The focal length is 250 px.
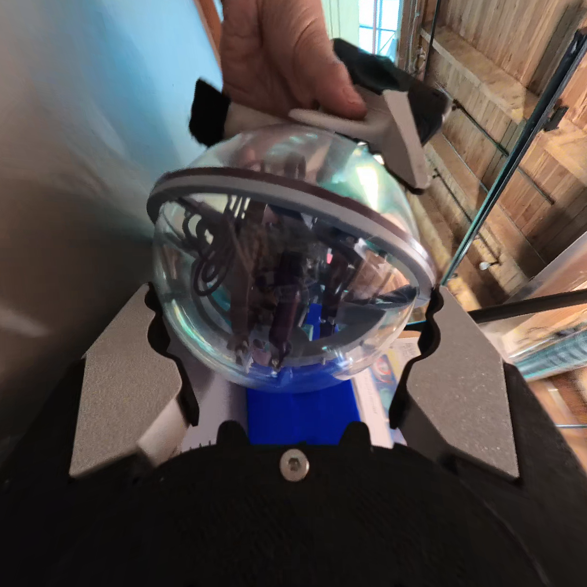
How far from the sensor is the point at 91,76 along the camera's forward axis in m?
0.138

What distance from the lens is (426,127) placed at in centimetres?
20.7

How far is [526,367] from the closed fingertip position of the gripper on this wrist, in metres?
3.698

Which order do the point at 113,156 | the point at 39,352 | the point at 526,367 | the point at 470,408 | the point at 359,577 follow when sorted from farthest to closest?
the point at 526,367, the point at 113,156, the point at 39,352, the point at 470,408, the point at 359,577

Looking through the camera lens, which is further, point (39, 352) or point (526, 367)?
point (526, 367)

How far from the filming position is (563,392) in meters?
3.247

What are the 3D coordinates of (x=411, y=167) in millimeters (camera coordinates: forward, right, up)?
(100, 48, 51)

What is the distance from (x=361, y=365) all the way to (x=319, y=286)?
0.181 ft

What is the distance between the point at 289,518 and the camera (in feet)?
0.140

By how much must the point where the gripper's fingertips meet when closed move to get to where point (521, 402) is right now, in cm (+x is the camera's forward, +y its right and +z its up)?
(-8.7, 6.1, -4.4)

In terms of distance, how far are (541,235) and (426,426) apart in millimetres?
4294

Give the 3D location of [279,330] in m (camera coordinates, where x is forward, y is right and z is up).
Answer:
(0.105, -0.006, -0.016)

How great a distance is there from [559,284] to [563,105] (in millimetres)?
1619

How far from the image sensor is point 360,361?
12.4cm

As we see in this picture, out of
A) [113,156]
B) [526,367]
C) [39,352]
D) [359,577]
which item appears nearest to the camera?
[359,577]

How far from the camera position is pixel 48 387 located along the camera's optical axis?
0.282 ft

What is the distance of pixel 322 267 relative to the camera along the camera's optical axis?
94 mm

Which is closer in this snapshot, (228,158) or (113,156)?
(228,158)

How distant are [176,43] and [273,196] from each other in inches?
13.45

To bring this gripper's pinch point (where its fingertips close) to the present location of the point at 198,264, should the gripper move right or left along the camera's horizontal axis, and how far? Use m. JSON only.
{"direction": "left", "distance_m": 0.039}

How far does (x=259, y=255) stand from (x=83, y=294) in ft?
0.261

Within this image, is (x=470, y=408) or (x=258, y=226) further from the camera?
(x=258, y=226)

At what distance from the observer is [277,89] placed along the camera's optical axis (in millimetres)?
158

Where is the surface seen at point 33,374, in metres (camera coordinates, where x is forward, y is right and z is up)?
(0.082, -0.087, -0.027)

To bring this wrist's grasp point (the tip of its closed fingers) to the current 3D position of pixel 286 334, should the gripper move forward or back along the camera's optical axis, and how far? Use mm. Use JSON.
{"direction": "back", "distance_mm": 47}

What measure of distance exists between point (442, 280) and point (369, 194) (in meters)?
5.602

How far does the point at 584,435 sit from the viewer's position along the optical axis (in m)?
3.071
